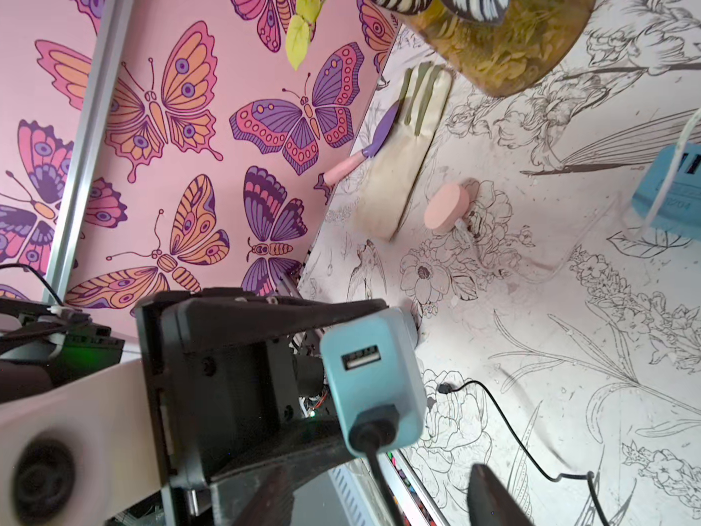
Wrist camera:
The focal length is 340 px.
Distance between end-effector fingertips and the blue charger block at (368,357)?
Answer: 3.4cm
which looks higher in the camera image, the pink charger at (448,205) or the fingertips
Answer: The pink charger at (448,205)
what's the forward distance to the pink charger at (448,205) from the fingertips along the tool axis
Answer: 34.0cm
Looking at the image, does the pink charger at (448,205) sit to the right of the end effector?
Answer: Yes
